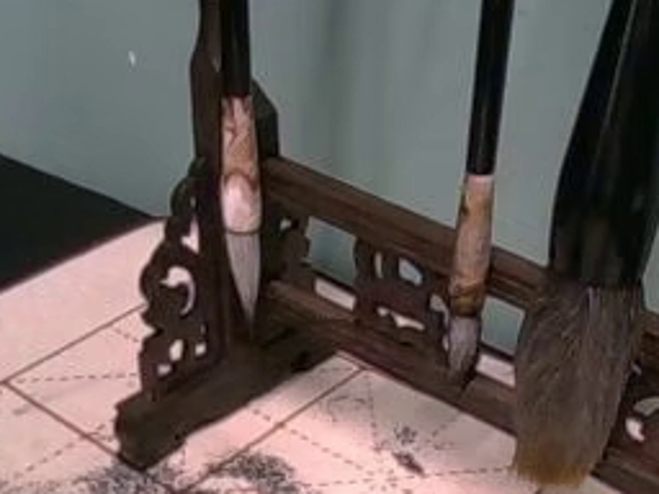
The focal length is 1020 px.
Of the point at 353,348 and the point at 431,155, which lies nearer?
the point at 353,348

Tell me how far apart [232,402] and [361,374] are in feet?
0.183

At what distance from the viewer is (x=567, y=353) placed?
248mm

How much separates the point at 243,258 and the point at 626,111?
148mm

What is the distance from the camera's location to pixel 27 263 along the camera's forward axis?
1.582ft

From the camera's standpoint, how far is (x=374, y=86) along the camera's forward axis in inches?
16.96

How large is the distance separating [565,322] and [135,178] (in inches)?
13.39

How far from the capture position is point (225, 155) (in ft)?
1.051

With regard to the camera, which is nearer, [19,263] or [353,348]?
[353,348]

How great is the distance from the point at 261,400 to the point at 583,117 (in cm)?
20.9

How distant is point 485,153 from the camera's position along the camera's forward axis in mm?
268

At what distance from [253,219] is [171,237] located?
0.036 meters

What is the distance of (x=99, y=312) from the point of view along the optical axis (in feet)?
1.479

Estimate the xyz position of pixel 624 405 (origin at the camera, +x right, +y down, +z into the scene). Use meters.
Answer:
(0.083, 0.044, 0.275)

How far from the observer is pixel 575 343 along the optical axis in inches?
9.68

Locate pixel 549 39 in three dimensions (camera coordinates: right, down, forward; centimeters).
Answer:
(8.1, -7.6, 37.6)

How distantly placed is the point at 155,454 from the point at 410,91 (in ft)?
0.571

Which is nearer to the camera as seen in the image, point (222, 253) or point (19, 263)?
point (222, 253)

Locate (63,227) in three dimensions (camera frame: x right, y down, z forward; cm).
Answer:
(-12.4, -0.7, 50.9)

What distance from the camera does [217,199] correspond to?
0.346 metres

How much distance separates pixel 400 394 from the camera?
0.402 meters
